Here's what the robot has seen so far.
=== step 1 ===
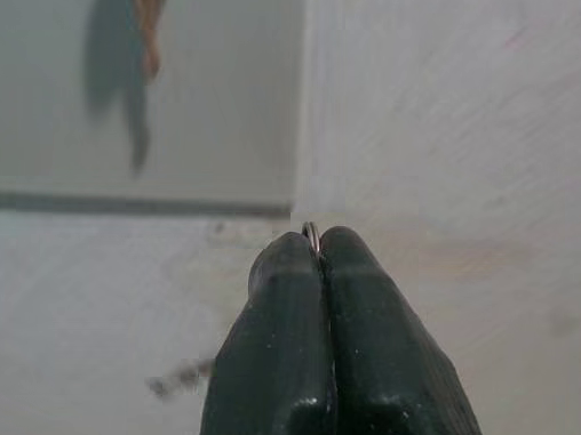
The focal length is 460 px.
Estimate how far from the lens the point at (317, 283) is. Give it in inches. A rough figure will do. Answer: 3
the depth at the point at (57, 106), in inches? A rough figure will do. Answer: 8
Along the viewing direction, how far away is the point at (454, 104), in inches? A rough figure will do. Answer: 8
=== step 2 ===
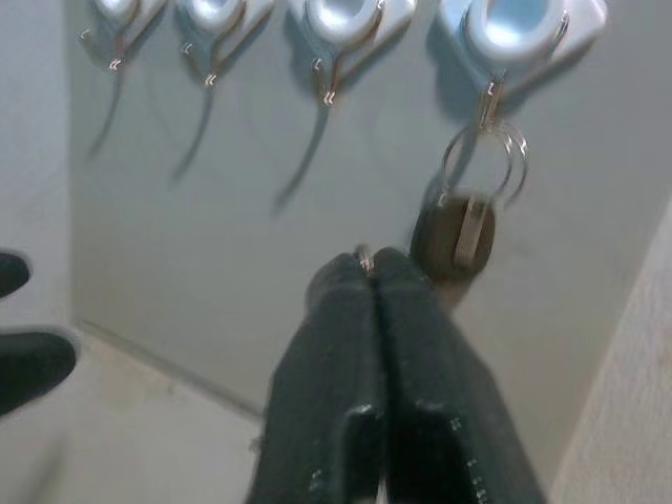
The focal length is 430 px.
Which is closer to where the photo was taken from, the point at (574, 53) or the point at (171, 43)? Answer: point at (574, 53)
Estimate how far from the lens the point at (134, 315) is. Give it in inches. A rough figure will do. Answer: 10
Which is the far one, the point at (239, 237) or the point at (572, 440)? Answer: point at (239, 237)
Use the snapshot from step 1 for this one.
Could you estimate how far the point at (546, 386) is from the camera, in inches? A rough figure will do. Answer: 11
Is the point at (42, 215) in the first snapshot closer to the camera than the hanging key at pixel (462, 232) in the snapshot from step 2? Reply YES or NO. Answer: NO.
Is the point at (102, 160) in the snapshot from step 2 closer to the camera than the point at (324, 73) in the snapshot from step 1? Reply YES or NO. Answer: NO.
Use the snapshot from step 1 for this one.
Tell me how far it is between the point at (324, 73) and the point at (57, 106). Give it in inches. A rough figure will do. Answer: 5
